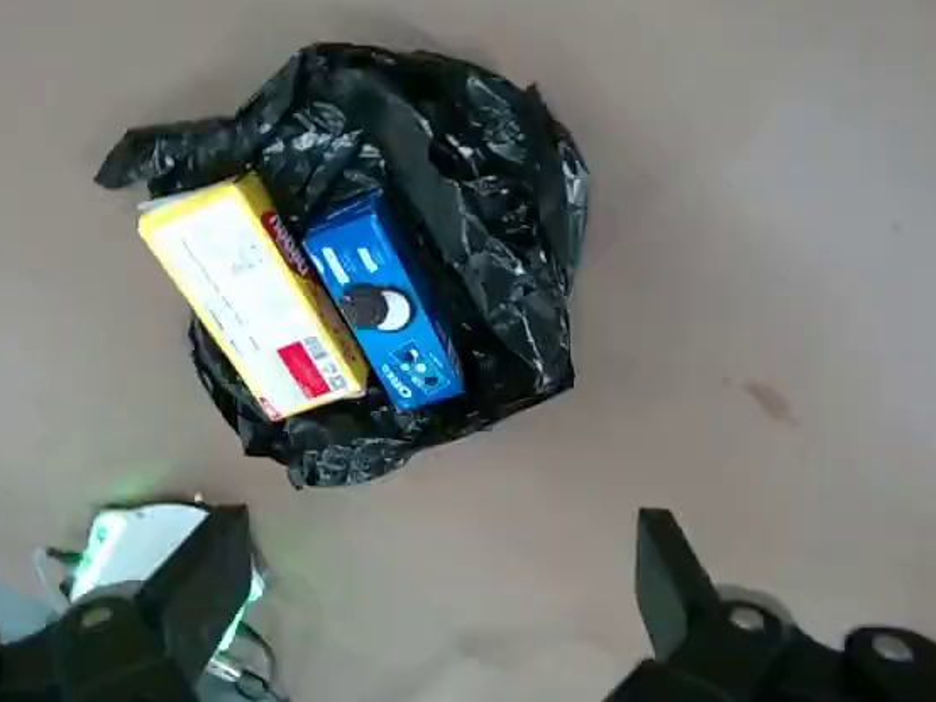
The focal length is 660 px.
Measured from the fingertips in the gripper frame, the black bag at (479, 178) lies 0.2 cm right, 9.8 cm up and 28.7 cm forward.
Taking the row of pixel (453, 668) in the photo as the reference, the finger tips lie above it.
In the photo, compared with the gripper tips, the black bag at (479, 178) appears higher.
